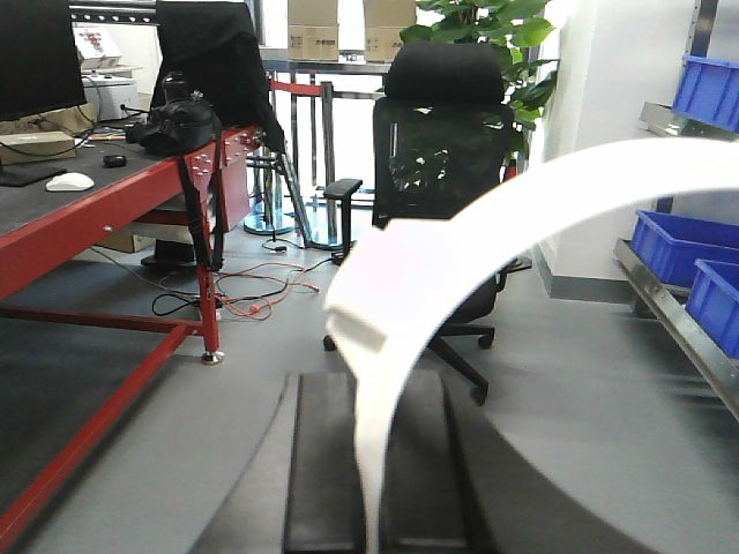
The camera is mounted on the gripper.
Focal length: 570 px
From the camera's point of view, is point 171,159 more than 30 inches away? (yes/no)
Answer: Yes.
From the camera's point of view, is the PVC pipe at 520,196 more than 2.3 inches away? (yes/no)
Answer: Yes.
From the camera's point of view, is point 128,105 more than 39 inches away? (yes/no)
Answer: Yes.
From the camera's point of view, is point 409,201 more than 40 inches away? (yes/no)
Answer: Yes.
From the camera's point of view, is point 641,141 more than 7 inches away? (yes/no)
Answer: No.
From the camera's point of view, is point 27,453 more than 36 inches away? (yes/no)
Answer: Yes.
